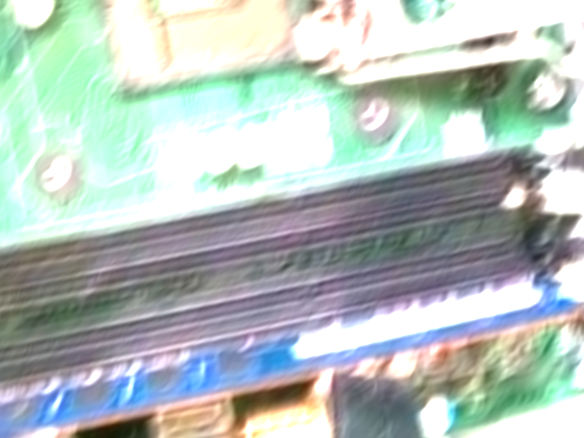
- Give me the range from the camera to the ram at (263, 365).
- Maybe 189 millimetres.
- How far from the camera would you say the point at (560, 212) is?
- Approximately 206 millimetres.
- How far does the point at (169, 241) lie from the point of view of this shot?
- About 204 millimetres.
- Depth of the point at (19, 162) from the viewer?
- Its depth is about 202 millimetres.
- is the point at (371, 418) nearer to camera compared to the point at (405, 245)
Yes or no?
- Yes.
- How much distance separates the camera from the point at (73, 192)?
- Estimated at 204 millimetres.
